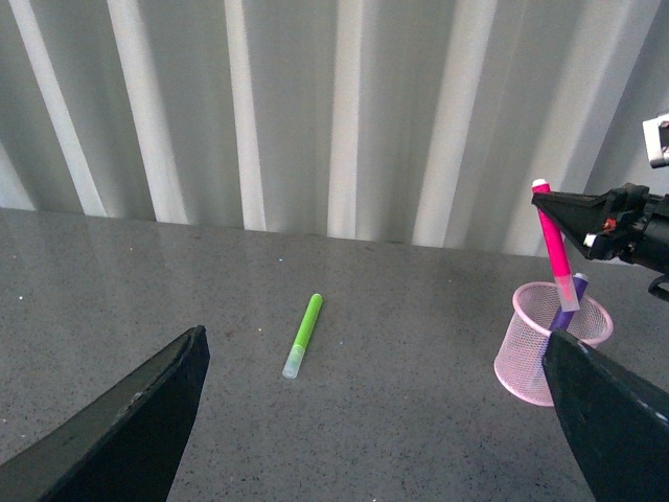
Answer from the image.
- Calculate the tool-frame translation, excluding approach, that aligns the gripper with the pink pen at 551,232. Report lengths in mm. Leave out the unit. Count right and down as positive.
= 182, 94
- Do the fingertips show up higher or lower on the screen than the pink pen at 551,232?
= lower
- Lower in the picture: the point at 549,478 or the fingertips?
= the point at 549,478
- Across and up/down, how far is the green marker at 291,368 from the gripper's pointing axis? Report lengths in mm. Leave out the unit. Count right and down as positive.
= -54, 254
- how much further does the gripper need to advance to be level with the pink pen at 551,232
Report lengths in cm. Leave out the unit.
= 24.8
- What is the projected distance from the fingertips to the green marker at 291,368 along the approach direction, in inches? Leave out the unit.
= 9.7
